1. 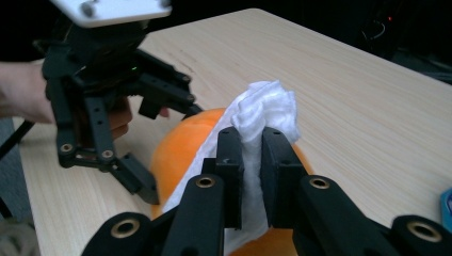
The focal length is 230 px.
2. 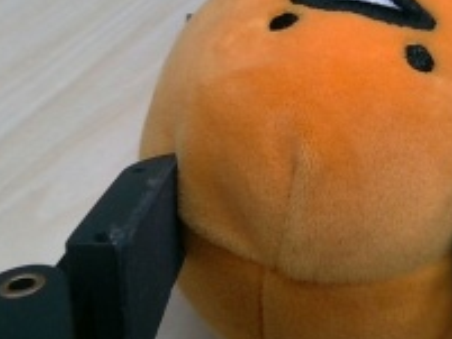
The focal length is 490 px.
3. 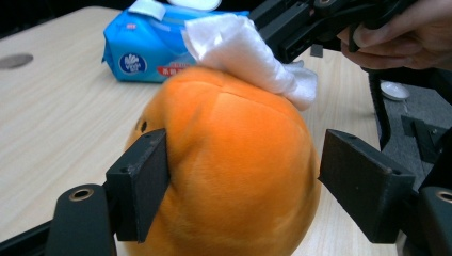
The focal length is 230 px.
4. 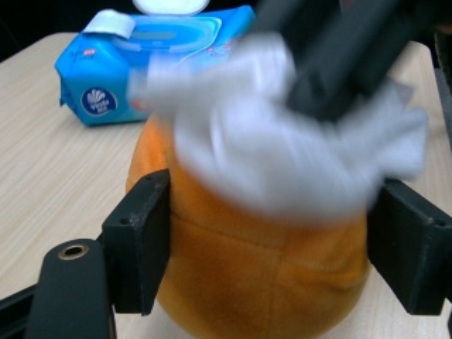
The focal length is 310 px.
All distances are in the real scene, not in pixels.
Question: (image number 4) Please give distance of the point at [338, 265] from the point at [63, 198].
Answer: 24.1 cm or so.

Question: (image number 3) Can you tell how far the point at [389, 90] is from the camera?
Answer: It's roughly 144.1 cm from the lens.

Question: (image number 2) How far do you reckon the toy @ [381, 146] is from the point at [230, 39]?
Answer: About 3.3 cm.

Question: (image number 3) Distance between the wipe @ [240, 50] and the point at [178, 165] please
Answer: 5.6 cm

